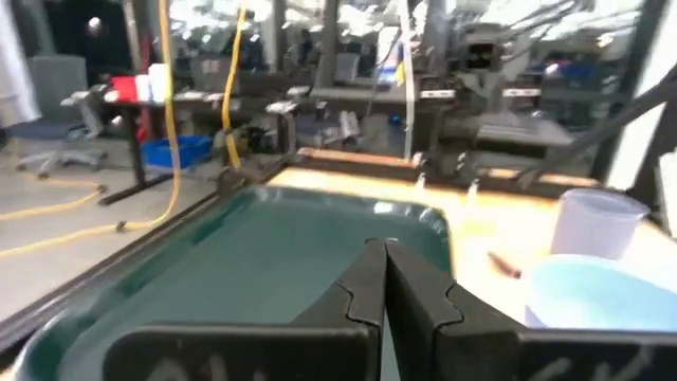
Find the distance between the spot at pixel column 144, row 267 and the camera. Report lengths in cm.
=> 38.2 centimeters or so.
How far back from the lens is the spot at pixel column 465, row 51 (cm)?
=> I'd say 55.5 centimeters.
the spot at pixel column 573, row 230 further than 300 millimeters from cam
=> Yes.
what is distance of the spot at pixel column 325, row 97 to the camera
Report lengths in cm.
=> The camera is 114.3 centimeters from the spot at pixel column 325, row 97.
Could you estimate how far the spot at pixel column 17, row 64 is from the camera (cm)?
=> The spot at pixel column 17, row 64 sits about 362.6 centimeters away.
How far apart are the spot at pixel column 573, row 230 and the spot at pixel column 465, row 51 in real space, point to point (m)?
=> That's roughly 0.318 meters.
